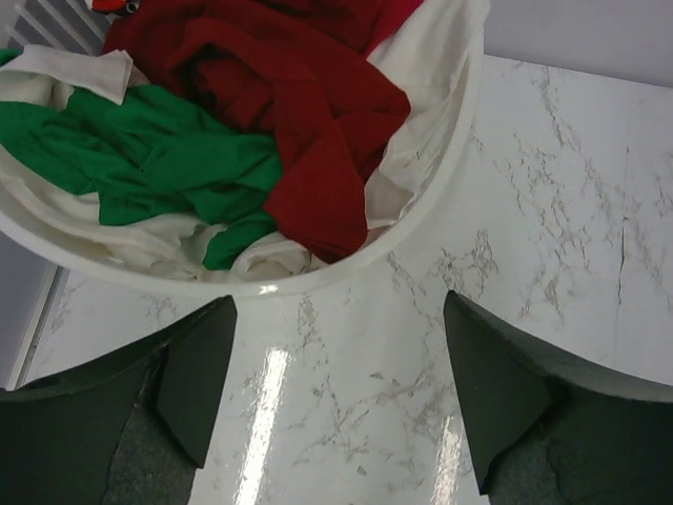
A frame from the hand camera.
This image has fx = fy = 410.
**Question:** In this picture, how far from the camera is point (x=124, y=334)?
A) 82.5cm
B) 159.4cm
C) 42.7cm
**Answer:** C)

**Question:** How far are point (x=352, y=384) and point (x=558, y=370) from each other?
A) 158.6cm
B) 16.8cm
C) 75.0cm
D) 35.5cm
**Answer:** D)

**Question:** I want to know how far point (x=532, y=312) is from point (x=171, y=449).
A) 90.0cm
B) 8.8cm
C) 19.1cm
D) 41.4cm
**Answer:** D)

**Question:** So how far is point (x=48, y=369) from point (x=158, y=226)?
A) 49.5cm
B) 24.3cm
**Answer:** B)

**Question:** Could you estimate how far point (x=158, y=226) is from the camera?
A) 54.5cm
B) 31.0cm
C) 10.0cm
D) 17.6cm
**Answer:** B)

**Question:** how far away is point (x=532, y=312) from the camera in this shot
A) 43.2cm
B) 71.8cm
C) 119.5cm
D) 198.9cm
**Answer:** A)

**Question:** If I'm looking through this camera, how far away is point (x=352, y=384)?
A) 97.4cm
B) 63.7cm
C) 41.7cm
D) 27.3cm
**Answer:** C)

